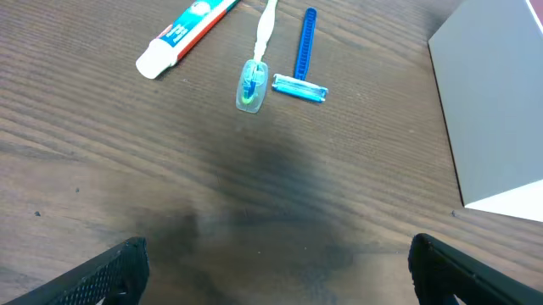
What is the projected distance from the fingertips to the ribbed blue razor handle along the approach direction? 220 millimeters
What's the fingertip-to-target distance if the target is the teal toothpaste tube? 179 millimeters
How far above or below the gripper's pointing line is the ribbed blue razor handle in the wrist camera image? up by 71 millimeters
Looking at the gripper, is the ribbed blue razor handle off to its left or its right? right
